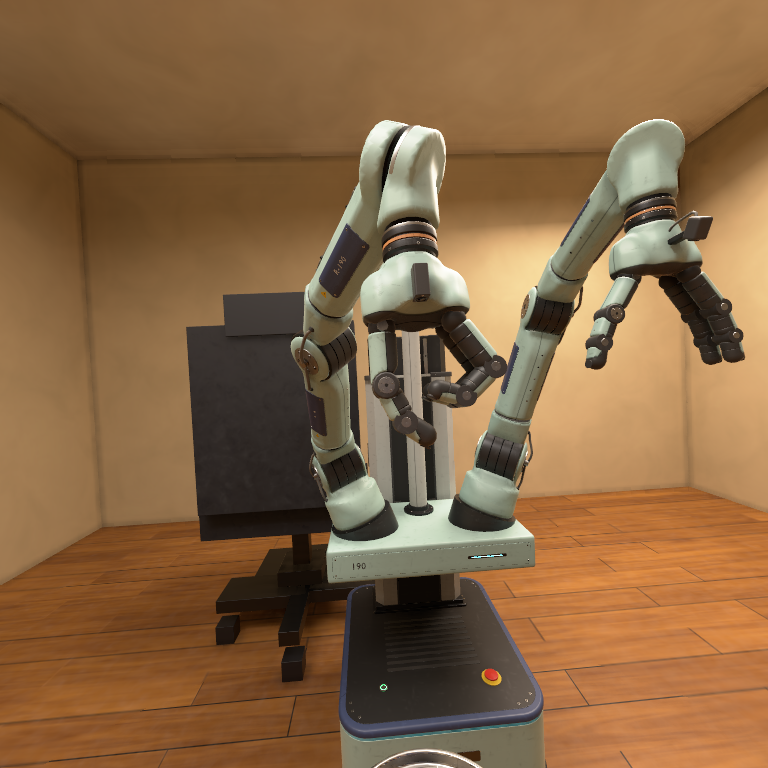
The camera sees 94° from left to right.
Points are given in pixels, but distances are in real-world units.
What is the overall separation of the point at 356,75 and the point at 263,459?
2132mm

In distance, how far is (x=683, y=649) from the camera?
4.115 ft

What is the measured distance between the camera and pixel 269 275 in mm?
2659

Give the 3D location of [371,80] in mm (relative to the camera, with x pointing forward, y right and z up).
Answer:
(2003, -71, 1722)

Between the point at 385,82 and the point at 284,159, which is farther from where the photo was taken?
the point at 284,159

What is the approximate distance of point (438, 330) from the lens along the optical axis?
38.3cm

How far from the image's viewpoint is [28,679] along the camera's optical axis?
1264 mm

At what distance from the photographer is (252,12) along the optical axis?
1.60 m

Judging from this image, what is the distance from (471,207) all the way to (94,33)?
2322mm

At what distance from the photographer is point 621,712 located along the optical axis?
1.04 metres

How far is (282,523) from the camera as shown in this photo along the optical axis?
4.137 feet

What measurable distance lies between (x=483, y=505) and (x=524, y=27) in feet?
7.44

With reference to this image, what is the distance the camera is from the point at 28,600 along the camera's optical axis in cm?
174.6

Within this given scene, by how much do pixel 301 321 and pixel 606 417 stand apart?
2674 millimetres

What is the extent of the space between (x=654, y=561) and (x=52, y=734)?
98.71 inches

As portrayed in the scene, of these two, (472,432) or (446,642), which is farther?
(472,432)

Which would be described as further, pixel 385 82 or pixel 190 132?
pixel 190 132

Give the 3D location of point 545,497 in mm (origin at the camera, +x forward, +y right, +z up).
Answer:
(2790, 1276, -897)

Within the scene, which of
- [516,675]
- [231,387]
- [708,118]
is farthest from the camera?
[708,118]

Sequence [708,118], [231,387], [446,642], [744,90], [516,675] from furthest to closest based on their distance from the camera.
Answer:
[708,118] → [744,90] → [231,387] → [446,642] → [516,675]

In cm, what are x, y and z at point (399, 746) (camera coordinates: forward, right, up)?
(76.7, 3.4, -78.7)

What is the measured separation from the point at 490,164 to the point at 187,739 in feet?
11.52

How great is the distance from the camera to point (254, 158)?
2635mm
